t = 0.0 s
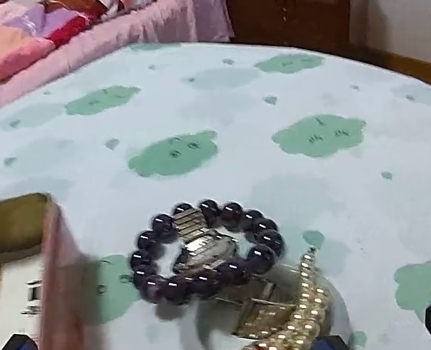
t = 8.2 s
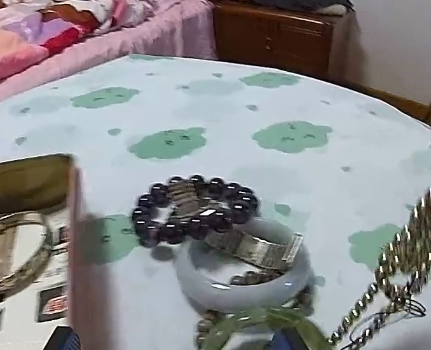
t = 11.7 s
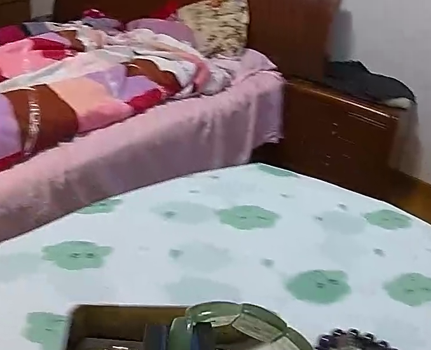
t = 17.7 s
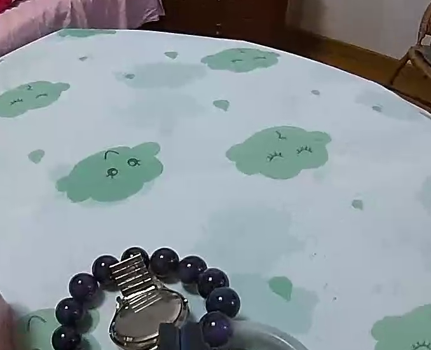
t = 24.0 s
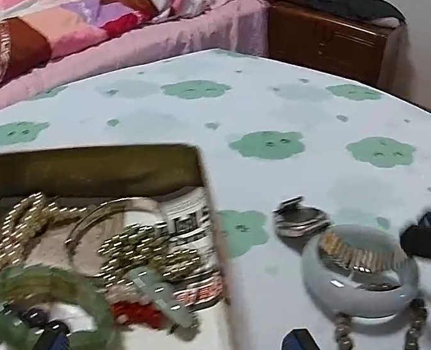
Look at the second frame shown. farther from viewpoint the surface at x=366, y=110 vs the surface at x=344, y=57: the surface at x=344, y=57
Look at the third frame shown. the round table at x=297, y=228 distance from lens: 43.3 centimetres
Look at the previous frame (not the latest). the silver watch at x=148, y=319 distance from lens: 15.4 centimetres
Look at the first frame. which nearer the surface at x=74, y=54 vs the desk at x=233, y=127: the desk at x=233, y=127
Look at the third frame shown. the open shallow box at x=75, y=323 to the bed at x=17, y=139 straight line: 71.4 centimetres
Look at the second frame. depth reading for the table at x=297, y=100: 39.6 centimetres
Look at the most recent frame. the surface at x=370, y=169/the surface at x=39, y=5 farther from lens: the surface at x=39, y=5
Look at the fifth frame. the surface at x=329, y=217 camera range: 26.6 centimetres
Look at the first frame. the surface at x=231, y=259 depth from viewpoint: 17.1 centimetres
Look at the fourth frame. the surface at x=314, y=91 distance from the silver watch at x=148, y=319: 22.5 centimetres
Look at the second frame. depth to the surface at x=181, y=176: 27.7 centimetres
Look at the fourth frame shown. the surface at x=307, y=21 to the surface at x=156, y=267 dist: 182.3 centimetres
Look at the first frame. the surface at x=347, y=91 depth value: 32.2 centimetres
